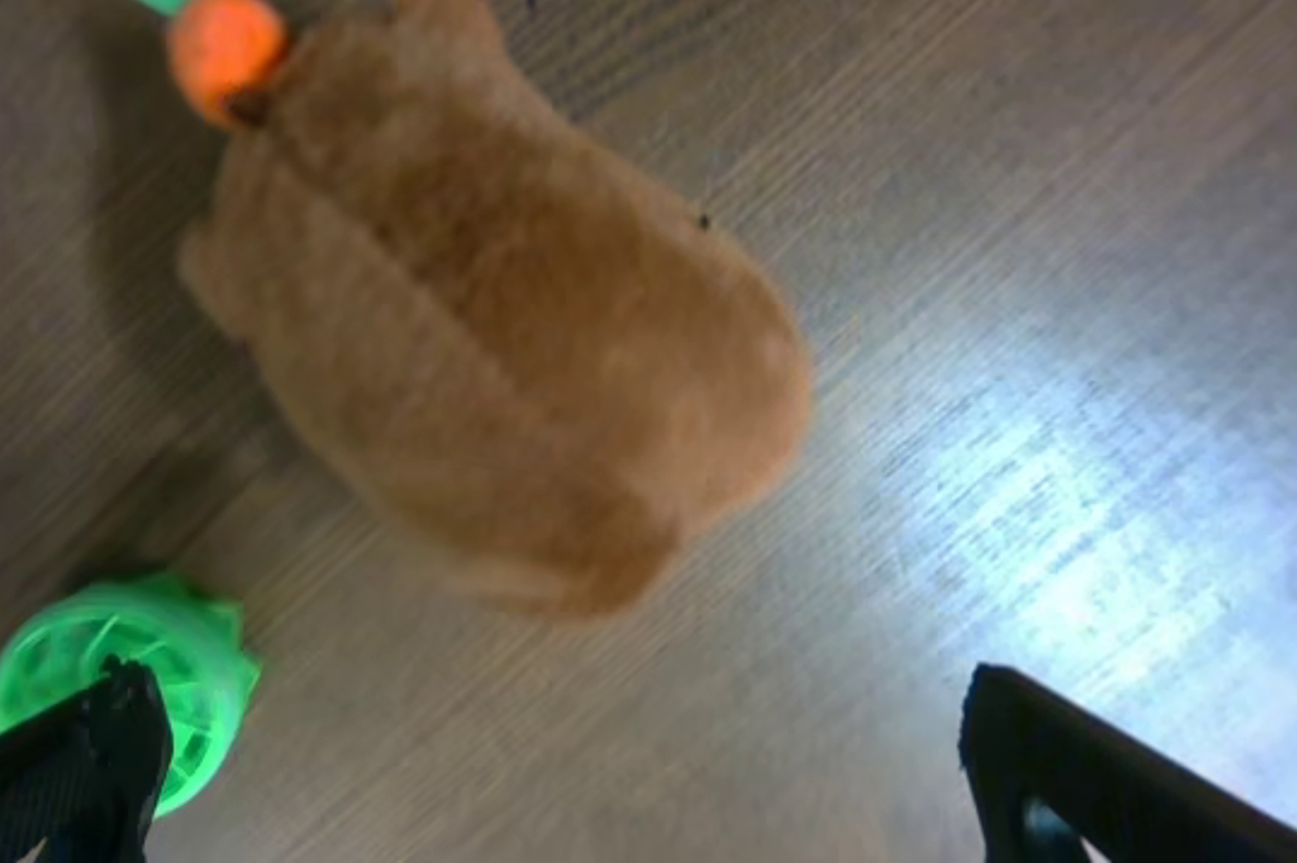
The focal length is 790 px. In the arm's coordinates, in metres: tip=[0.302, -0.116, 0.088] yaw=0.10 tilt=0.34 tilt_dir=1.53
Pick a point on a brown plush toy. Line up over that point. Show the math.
Brown plush toy: at (521, 341)
Where the gripper would land: (535, 624)
Error right in the picture ≈ -0.002 m
Error up in the picture ≈ 0.045 m
Picture right, in the arm's axes = (cos(yaw), sin(yaw)) = (cos(0.10), sin(0.10)) = (0.995, 0.100)
Picture up, in the arm's axes = (-sin(yaw), cos(yaw)) = (-0.100, 0.995)
Move = error right · picture right + error up · picture up = -0.002 · (0.995, 0.100) + 0.045 · (-0.100, 0.995) = (-0.006, 0.045) m
Goal = tip + move = (0.302, -0.116) + (-0.006, 0.045) = (0.296, -0.071) m
Length of the move = √((-0.006)² + 0.045²) = 0.045 m
Already lined up (within 0.02 m)? 0.045 ≥ 0.02, so no
